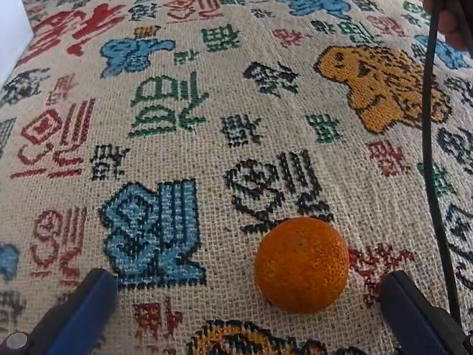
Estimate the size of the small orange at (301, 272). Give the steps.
Actual size ≈ 3.1 cm
Endpoints: (301, 217), (301, 313)
Apparent size = 313 - 217 = 96 px
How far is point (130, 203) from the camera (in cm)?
13.2
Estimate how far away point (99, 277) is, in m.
0.096
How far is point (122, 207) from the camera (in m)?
0.131
